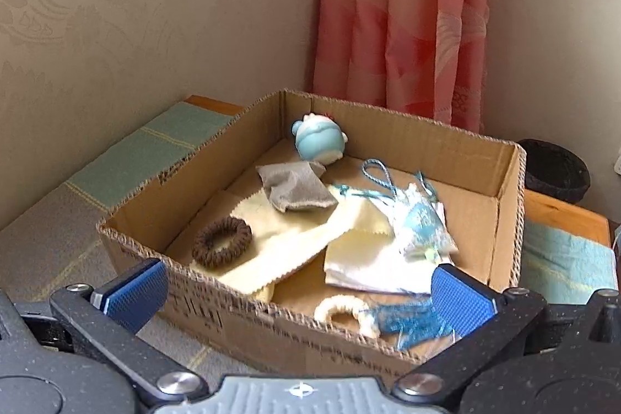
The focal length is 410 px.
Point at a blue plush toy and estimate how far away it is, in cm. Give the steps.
Pixel: (318, 137)
Opposite edges: (305, 115), (332, 162)
Span in pixels = √((332 - 305)² + (162 - 115)²) = 54 px
Actual span ≈ 5.3 cm
Depth = focal length × actual span / span in pixels = 410 × 5.3 / 54 = 40.2 cm
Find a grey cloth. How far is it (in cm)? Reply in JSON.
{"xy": [296, 187], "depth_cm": 32.9}
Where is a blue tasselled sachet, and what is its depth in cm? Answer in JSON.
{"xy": [420, 227], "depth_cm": 29.5}
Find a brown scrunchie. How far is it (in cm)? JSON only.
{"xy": [222, 242], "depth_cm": 31.2}
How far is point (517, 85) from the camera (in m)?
1.041
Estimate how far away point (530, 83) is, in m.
1.018
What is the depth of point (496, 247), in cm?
30.9
